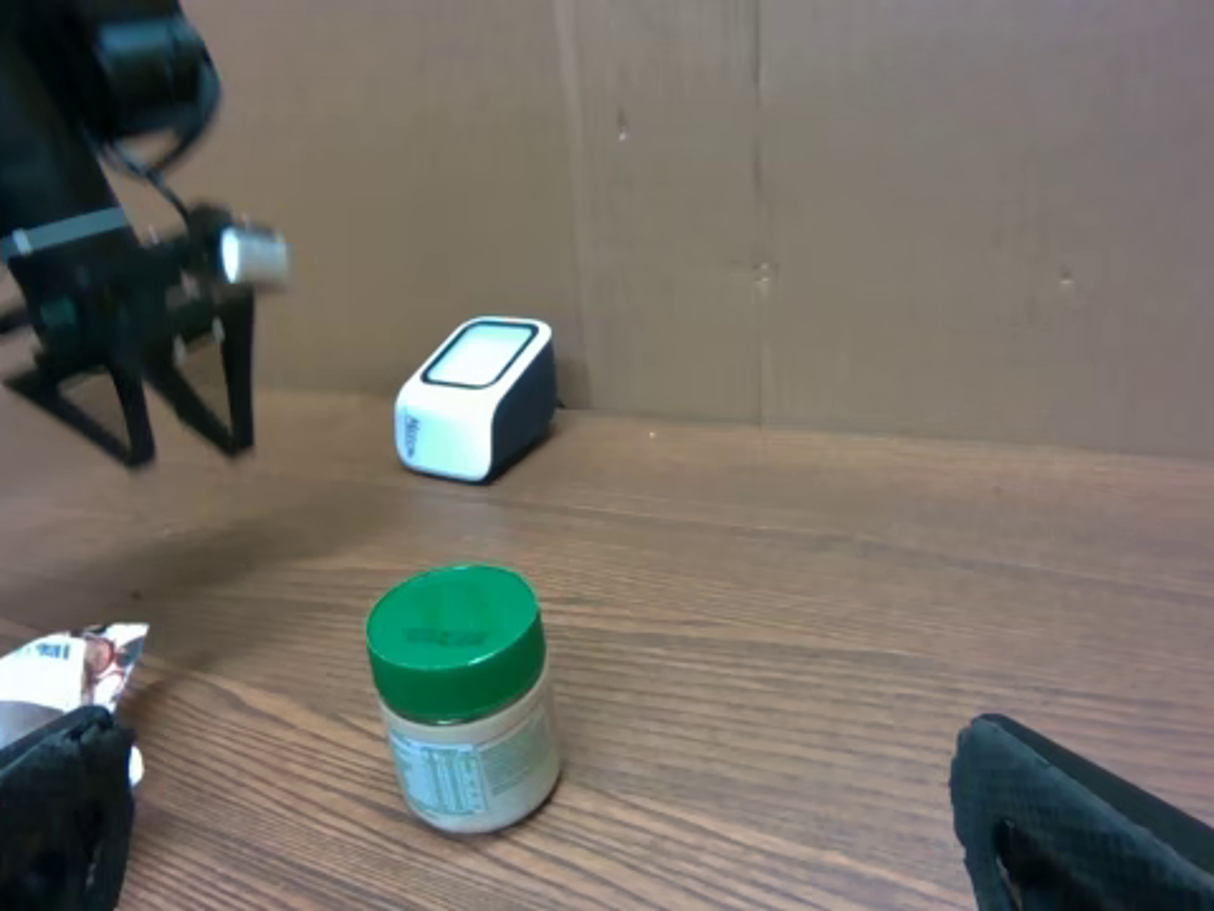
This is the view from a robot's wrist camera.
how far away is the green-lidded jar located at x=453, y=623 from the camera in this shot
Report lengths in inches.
about 12.0 in

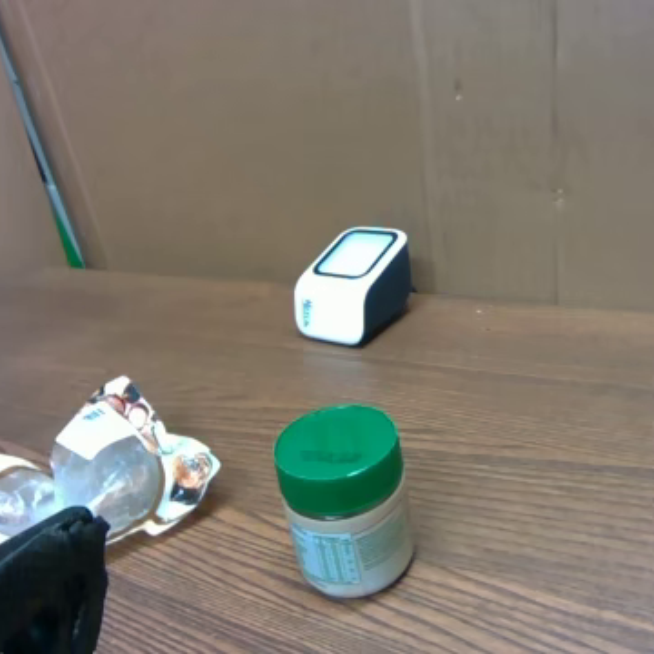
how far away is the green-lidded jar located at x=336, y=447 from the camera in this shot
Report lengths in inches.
about 12.0 in

